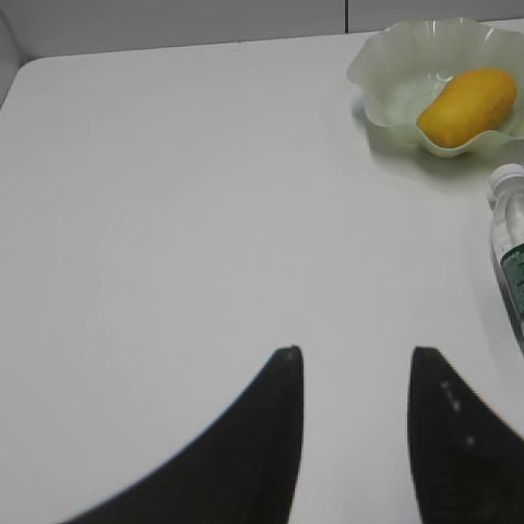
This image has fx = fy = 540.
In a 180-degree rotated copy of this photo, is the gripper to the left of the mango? No
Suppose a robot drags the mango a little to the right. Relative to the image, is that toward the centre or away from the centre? Away from the centre
